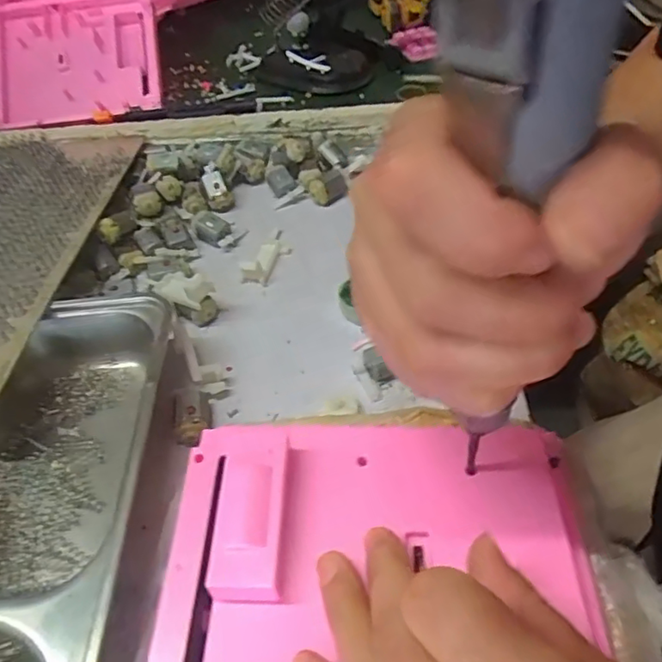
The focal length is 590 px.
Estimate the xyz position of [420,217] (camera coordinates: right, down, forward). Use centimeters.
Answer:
(2.0, -2.6, 13.2)

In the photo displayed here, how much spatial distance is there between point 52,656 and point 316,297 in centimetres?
24.9

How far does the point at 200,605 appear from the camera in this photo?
0.21 m

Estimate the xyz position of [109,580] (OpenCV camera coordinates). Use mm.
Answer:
(-90, 101, 242)

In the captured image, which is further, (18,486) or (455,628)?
(18,486)

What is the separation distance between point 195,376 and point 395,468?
0.472ft

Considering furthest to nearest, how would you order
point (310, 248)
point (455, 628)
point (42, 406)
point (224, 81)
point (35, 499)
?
point (224, 81) > point (310, 248) > point (42, 406) > point (35, 499) > point (455, 628)

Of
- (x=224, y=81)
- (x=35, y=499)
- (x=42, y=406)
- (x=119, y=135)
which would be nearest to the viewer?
(x=35, y=499)

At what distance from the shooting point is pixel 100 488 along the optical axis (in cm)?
30.4

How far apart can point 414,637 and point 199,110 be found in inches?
19.49

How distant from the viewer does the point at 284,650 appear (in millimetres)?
204

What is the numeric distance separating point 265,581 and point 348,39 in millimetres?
603

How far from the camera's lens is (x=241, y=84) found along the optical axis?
1.955 feet

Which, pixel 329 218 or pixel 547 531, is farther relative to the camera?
pixel 329 218

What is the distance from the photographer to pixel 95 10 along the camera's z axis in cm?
56.7

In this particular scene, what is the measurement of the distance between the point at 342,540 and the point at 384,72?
500mm

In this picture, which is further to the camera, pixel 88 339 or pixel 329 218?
pixel 329 218

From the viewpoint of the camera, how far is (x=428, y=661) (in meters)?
0.15

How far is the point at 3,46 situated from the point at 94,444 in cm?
47.1

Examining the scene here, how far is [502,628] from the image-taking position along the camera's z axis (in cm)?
15.0

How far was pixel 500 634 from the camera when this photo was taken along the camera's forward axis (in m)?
0.15

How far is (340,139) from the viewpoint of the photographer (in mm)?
511

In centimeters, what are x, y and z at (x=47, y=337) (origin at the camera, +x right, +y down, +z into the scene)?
(-16.9, 0.4, 35.0)
